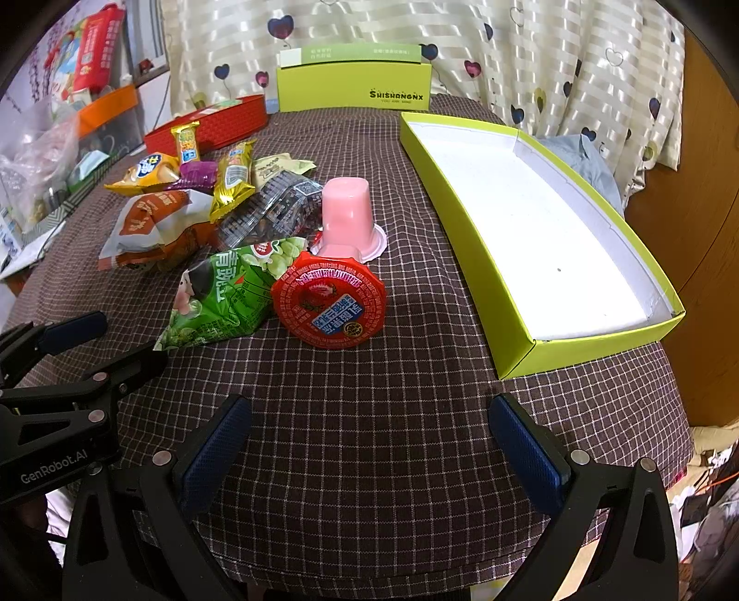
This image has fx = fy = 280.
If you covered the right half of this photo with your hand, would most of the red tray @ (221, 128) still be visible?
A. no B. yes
B
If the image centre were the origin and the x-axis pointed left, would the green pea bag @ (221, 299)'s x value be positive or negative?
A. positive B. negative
A
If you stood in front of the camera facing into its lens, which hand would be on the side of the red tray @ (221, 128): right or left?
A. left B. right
B
